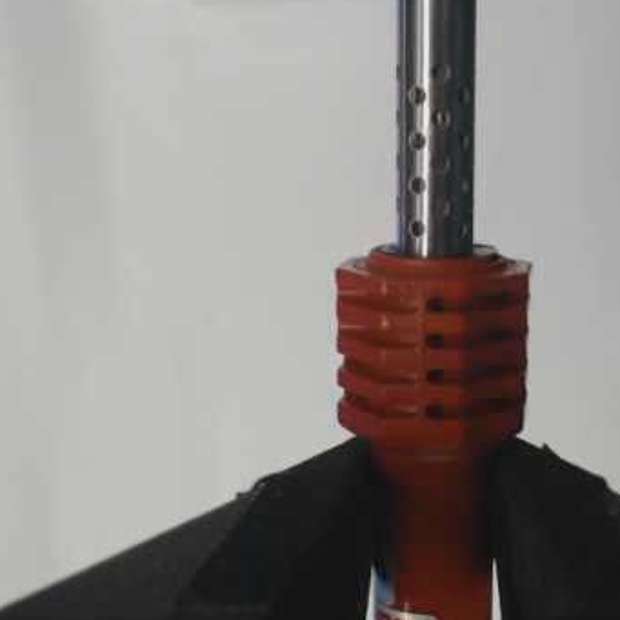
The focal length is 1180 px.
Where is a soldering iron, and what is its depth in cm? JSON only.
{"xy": [430, 564], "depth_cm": 15.1}
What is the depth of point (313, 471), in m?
0.128
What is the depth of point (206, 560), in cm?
9.7
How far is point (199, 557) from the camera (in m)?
0.098
